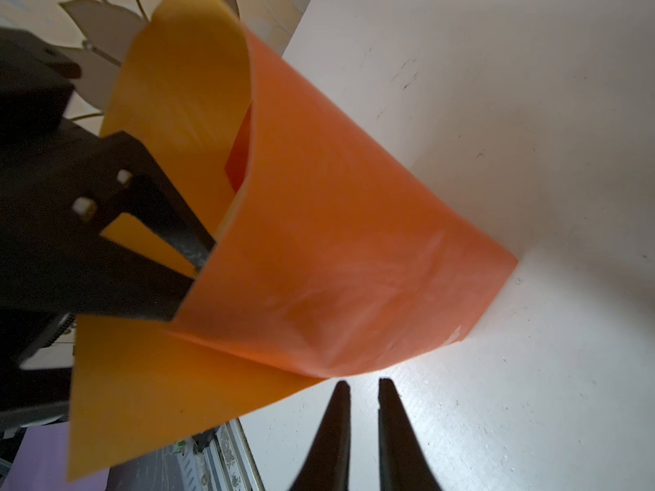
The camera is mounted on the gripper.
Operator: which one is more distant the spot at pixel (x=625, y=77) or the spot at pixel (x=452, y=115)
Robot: The spot at pixel (x=452, y=115) lies farther out.
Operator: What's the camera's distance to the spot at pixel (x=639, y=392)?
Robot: I'd estimate 13.8 cm.
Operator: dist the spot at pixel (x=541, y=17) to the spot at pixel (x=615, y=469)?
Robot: Straight line: 31.8 cm.
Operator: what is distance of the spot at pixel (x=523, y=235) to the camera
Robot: Approximately 19.3 cm.
